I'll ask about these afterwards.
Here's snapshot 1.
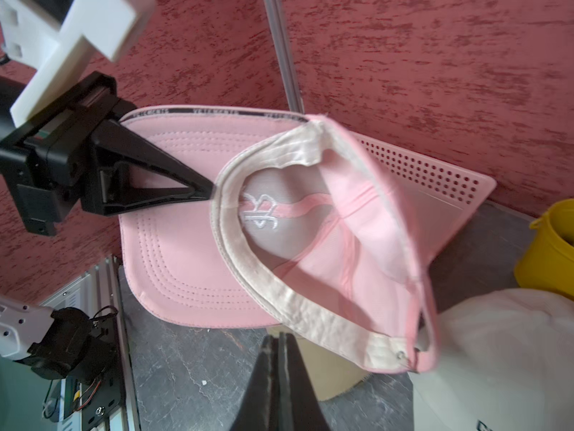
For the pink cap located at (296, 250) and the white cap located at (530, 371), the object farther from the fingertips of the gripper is the white cap.
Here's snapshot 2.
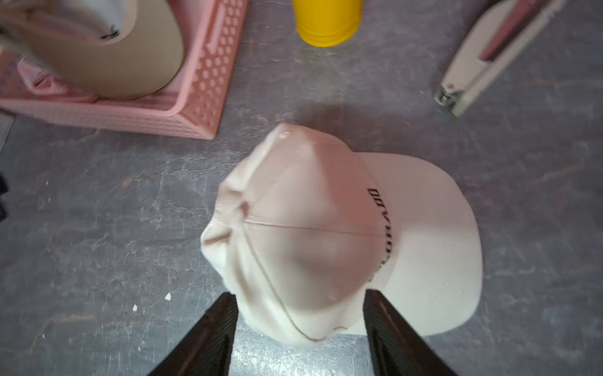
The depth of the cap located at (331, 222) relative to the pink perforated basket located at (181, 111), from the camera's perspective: closer.
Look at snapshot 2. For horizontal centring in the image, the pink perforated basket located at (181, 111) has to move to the right.
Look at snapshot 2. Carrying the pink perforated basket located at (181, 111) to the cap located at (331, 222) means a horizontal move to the right in the frame.
